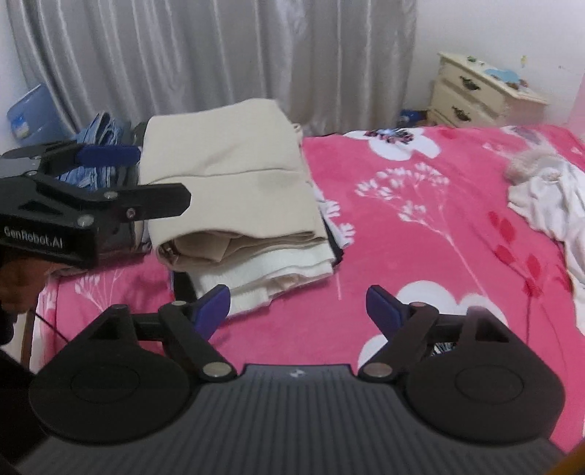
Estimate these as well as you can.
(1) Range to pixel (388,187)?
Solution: about 505 mm
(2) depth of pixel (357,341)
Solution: about 326 mm
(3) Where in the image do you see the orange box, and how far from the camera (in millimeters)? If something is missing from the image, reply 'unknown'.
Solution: unknown
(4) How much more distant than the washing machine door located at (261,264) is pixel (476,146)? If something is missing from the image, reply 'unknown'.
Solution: unknown
